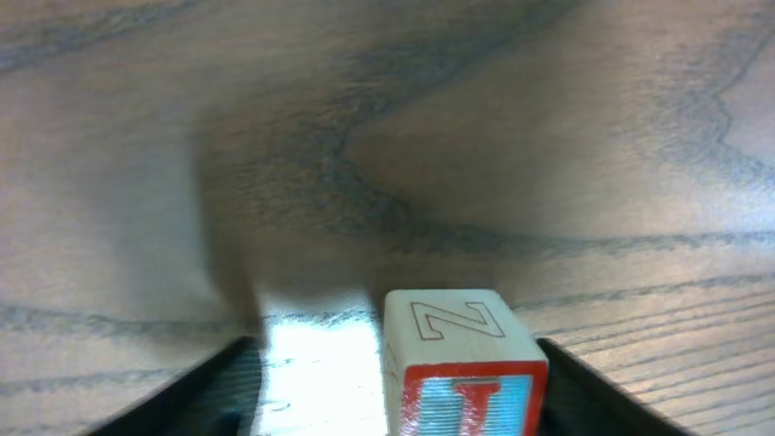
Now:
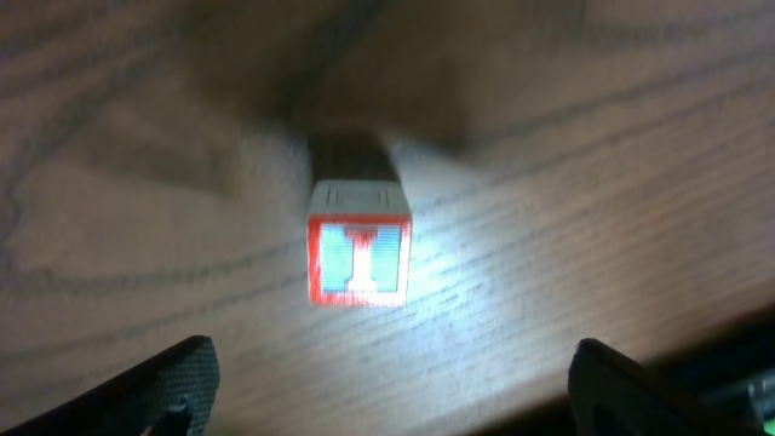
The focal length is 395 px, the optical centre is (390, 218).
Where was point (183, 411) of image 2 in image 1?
on the gripper
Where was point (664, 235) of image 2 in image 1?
[723, 405]
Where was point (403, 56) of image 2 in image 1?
[514, 116]
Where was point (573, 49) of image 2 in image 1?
[702, 168]
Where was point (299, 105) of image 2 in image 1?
[362, 137]
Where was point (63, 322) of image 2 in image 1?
out of view
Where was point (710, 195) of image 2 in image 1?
out of view
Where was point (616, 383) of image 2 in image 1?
on the gripper
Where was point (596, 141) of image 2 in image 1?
[690, 280]
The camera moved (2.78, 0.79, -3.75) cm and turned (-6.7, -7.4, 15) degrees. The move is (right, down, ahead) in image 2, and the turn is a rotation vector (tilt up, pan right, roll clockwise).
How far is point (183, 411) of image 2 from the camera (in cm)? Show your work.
Match in image 1: it moves with the camera, so can't triangulate
Depth by eye ≈ 8.2 cm
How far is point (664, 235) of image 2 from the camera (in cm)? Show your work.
Match in image 1: (723, 405)
Lens distortion: small
With the camera's turn undone = (723, 405) rotated by (6.7, 7.4, -15) degrees = (843, 266)
Shift in x = 843 - 664 = 179 px
Pixels from centre = 843 - 390 = 453 px
Depth = (focal length * move right - pixels from centre * move ahead) / shift = (395 * 2.78 - 453 * (-3.75)) / 179 = (1098.1 - (-1698.75)) / 179 = 2796.85 / 179 = 15.6 cm
